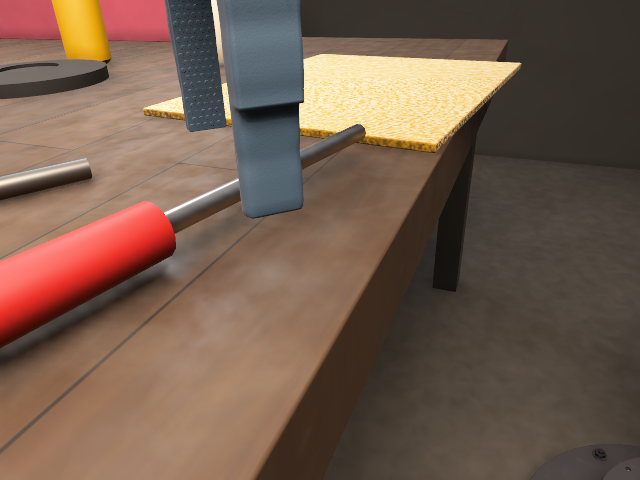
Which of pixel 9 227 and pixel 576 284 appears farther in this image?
pixel 576 284

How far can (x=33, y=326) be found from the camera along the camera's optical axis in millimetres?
240

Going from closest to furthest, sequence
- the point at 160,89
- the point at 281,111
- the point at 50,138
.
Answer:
the point at 281,111 → the point at 50,138 → the point at 160,89

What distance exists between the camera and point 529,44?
7.358ft

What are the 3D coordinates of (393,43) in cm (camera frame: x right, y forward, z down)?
(18.2, 121.7, -48.6)

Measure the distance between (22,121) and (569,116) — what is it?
7.618 feet

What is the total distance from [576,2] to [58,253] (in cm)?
245.0

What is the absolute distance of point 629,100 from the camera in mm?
2194

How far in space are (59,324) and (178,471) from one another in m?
0.126

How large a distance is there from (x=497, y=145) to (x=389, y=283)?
2.369 m

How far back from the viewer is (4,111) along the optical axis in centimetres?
70.9

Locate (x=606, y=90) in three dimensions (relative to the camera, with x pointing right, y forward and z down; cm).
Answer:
(128.6, 221.0, -67.1)

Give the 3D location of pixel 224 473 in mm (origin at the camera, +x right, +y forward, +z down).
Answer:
(-35, 182, 86)

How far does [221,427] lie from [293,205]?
95 mm

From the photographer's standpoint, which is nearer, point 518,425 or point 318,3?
point 518,425

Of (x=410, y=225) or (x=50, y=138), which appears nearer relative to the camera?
(x=410, y=225)

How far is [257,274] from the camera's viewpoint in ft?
0.991

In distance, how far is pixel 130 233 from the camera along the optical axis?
0.274m

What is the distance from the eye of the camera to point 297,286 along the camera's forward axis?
28.9cm

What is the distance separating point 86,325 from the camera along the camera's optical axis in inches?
10.36

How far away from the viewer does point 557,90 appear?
2284 millimetres

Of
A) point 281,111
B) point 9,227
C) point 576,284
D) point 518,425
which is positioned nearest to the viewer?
point 281,111

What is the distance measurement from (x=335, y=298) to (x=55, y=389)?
0.144 meters
